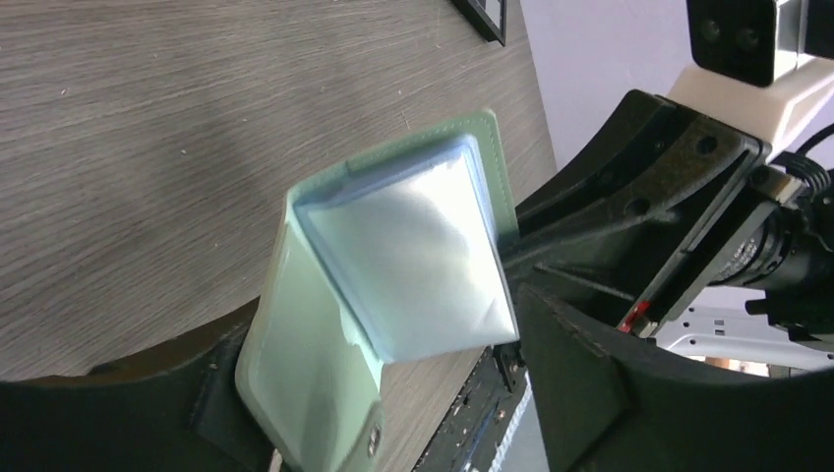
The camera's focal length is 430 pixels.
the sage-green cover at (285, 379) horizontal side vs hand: Left.
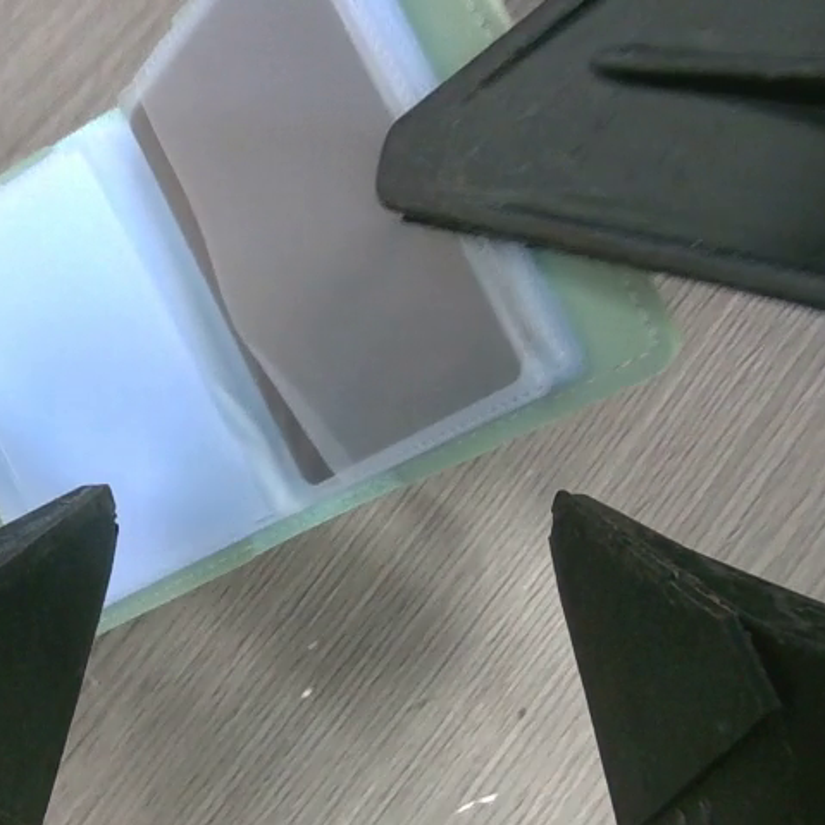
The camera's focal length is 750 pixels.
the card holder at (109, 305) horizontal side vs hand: Left.
